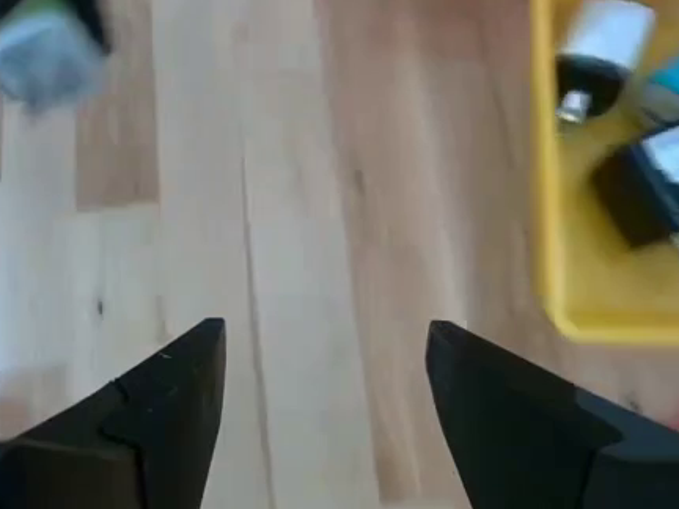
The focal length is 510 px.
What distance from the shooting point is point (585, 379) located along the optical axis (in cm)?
21.4

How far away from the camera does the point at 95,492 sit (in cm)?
4.7

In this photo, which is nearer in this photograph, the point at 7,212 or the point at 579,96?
the point at 579,96

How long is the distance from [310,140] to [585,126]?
12.0cm

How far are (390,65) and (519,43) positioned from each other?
5.9cm

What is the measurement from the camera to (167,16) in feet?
0.87

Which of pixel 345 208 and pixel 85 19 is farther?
pixel 345 208

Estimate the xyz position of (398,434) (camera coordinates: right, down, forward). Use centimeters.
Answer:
(2.4, 7.4, 21.4)

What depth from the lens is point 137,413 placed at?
0.206ft

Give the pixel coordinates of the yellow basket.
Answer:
(549, 205)

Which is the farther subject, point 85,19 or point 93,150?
point 93,150

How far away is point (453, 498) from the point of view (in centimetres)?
20.8

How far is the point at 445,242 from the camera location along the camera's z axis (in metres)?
0.23

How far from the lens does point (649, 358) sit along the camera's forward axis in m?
0.21

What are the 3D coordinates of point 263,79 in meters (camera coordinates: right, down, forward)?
(-0.038, -0.088, 0.252)

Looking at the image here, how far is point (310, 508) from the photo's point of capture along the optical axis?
21.0cm

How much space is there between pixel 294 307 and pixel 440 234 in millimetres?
72

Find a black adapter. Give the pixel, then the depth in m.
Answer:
[664,181], 0.193 m

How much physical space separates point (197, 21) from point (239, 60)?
35 millimetres
